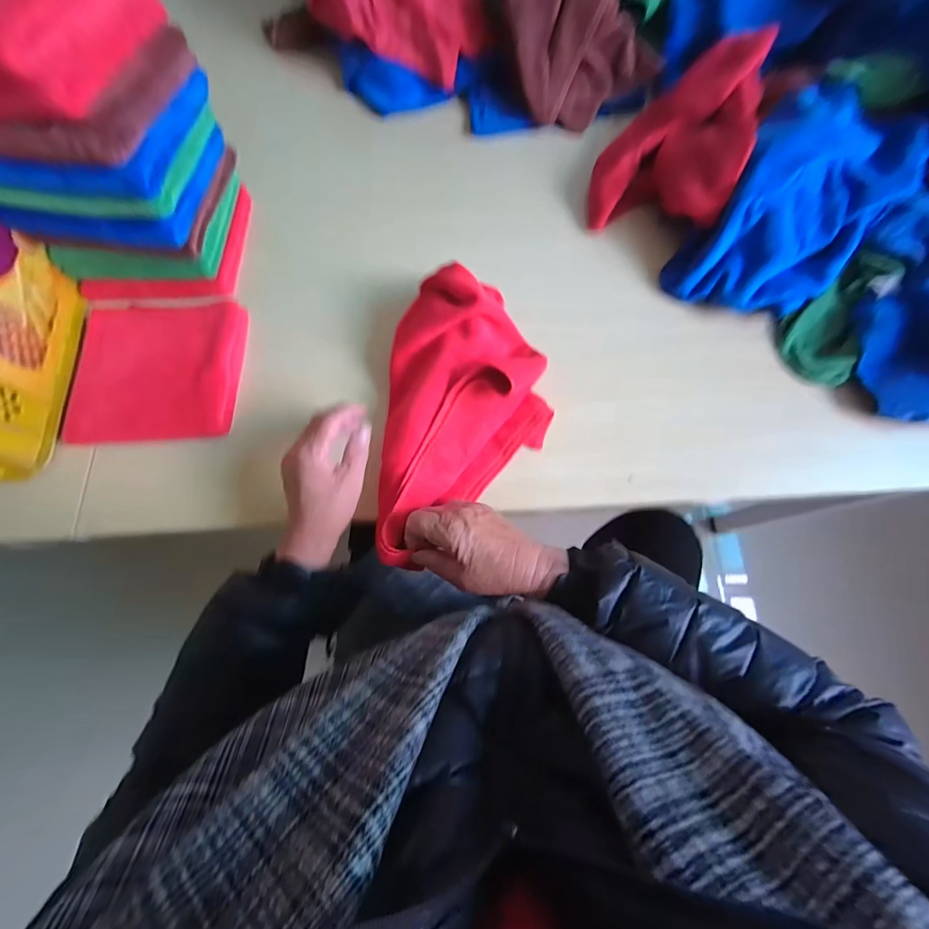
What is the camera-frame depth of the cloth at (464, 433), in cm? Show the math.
Edge pixels: (439, 269), (410, 567)
Real size across the line of sight ≈ 30.3 cm
Apparent size = sqrt((439 - 410)^2 + (567 - 269)^2) = 299 px
Focal length ≈ 400 px
Depth = focal length * real size / apparent size = 400 * 30.3 / 299 = 40.5 cm
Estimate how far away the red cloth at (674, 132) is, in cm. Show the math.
Edge pixels: (777, 30), (588, 228)
Real size across the line of sight ≈ 35.0 cm
Apparent size = sqrt((777 - 588)^2 + (228 - 30)^2) = 274 px
Depth = focal length * real size / apparent size = 400 * 35.0 / 274 = 51.1 cm
